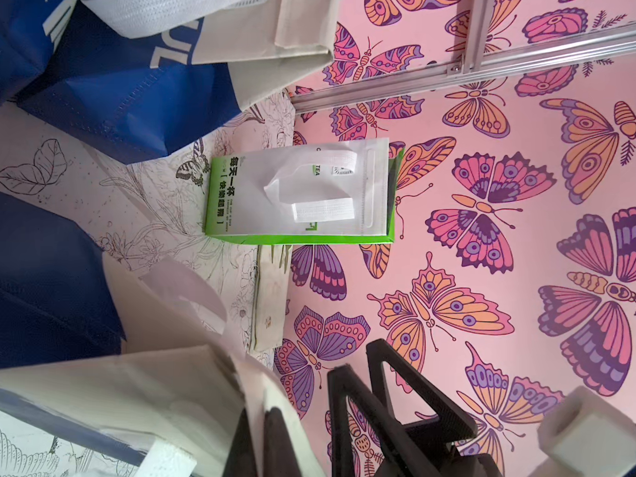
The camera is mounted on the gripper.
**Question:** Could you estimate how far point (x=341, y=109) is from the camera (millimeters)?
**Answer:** About 838 millimeters from the camera.

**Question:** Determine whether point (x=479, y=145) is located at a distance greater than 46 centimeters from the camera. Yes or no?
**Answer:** yes

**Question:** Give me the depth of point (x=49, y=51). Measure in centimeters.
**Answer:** About 18.5 centimeters.

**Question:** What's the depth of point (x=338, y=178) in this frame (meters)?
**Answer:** Close to 0.422 meters.

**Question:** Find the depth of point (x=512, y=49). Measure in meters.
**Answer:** The camera is 0.696 meters from point (x=512, y=49).

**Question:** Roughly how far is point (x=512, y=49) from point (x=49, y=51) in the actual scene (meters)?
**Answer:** 0.783 meters or so.

